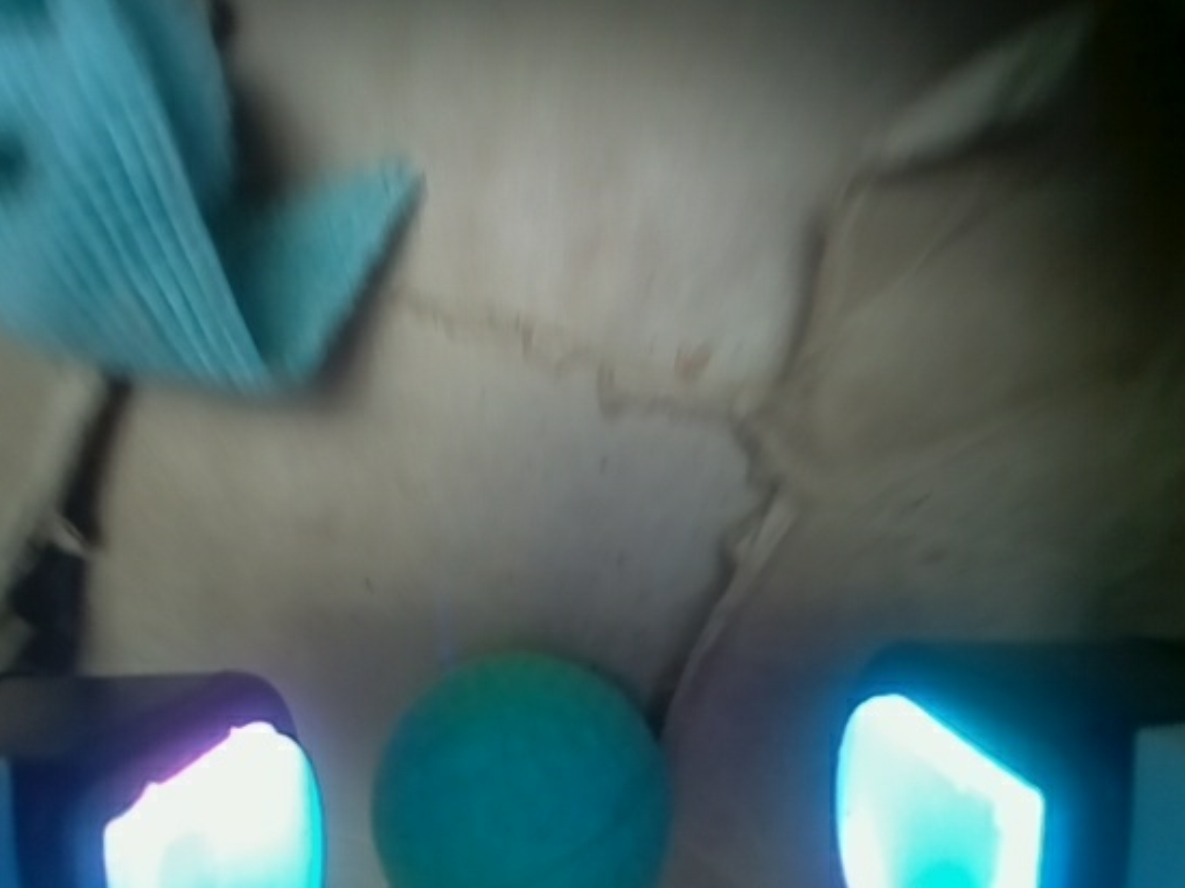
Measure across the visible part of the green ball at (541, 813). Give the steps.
Physical size ≈ 3.8 cm
Opposite edges: (373, 813), (668, 813)
Size in pixels = 668 - 373 = 295 px
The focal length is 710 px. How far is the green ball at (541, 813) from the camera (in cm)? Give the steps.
Distance from the camera = focal length * physical size / size in pixels = 710 * 3.8 / 295 = 9.1 cm
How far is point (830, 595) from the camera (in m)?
0.11
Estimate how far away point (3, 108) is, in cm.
7.0
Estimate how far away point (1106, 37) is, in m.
0.09
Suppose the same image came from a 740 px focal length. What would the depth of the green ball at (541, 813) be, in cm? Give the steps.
Distance from the camera = focal length * physical size / size in pixels = 740 * 3.8 / 295 = 9.5 cm
